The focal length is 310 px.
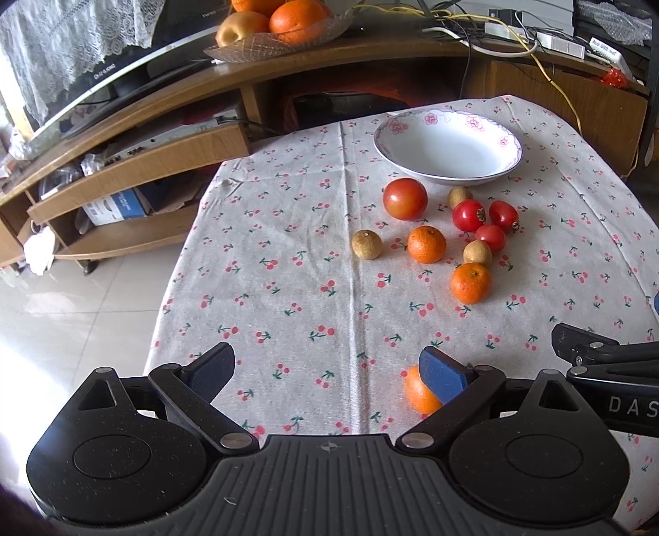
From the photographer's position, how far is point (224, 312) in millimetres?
261

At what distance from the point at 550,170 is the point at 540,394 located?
37.4cm

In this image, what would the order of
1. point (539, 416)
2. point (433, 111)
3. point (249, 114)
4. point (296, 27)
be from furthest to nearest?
point (249, 114), point (433, 111), point (296, 27), point (539, 416)

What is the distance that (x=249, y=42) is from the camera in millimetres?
306

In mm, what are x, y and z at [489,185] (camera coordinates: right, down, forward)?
(185, -107, 310)

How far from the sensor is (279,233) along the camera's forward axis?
12.35 inches

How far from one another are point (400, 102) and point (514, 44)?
25.4cm

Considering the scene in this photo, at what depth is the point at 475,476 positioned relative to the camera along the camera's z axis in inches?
1.80

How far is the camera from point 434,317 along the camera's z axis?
226 mm

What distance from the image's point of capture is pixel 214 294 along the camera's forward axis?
276mm

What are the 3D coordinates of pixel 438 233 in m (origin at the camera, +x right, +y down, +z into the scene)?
(0.092, -0.037, 0.246)

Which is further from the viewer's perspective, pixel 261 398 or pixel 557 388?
pixel 261 398

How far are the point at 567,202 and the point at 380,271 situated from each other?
248 millimetres

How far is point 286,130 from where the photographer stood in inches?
19.12

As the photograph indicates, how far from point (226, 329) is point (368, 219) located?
6.80 inches

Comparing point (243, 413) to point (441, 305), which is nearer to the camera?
point (243, 413)

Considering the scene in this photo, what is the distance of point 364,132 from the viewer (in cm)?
42.9

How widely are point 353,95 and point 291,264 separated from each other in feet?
1.24

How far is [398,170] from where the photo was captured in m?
0.35

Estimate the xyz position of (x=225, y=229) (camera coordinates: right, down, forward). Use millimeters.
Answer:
(-117, -56, 334)

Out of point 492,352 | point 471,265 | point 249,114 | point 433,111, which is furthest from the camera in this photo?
point 249,114

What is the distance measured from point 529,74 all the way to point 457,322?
0.48 m

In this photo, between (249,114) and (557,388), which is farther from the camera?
(249,114)
